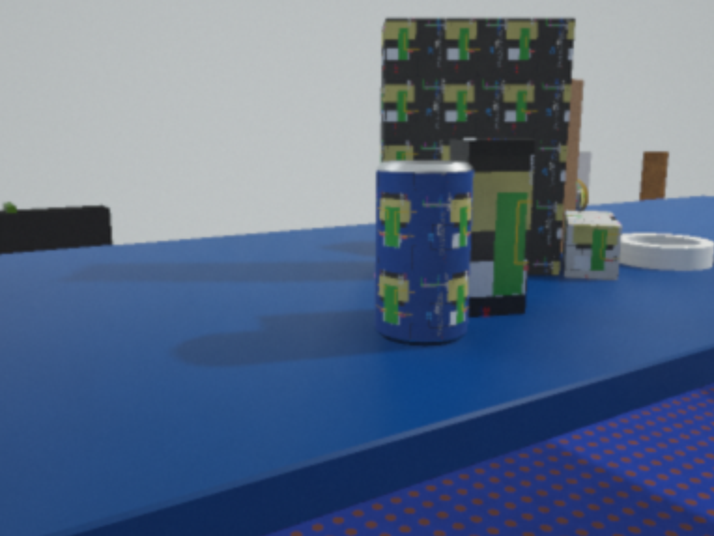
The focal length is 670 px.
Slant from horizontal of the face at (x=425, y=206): 90 deg
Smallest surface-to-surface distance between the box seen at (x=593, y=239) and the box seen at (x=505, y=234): 132 millimeters
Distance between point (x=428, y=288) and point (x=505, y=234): 109 millimeters
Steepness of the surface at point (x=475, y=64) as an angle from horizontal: 90 deg
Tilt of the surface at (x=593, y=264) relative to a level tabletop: 90 deg
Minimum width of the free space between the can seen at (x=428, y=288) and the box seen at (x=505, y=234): 22 millimeters
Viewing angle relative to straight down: 79 deg
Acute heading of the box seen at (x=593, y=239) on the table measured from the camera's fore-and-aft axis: 15 deg
